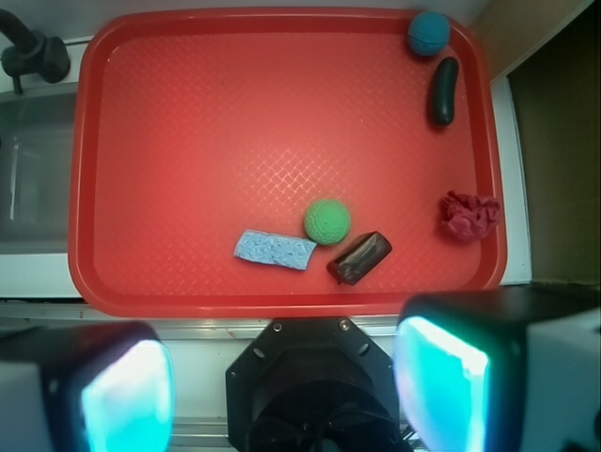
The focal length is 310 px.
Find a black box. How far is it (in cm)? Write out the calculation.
Location: (359, 257)
Endpoints: (350, 246), (371, 270)
Apparent size = sqrt((371 - 350)**2 + (270 - 246)**2) = 32 px
True size ~ 2.5 cm
Depth = focal length * true size / apparent size = 310 * 2.5 / 32 = 24.2 cm
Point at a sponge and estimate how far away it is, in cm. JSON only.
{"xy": [274, 250], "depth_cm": 27.5}
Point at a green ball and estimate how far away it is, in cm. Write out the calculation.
Location: (327, 221)
Endpoints: (304, 222), (351, 222)
Apparent size = 351 - 304 = 47 px
True size ~ 4.1 cm
Depth = focal length * true size / apparent size = 310 * 4.1 / 47 = 27.0 cm
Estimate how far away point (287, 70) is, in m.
0.31
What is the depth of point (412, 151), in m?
0.30
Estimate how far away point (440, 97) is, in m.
0.29
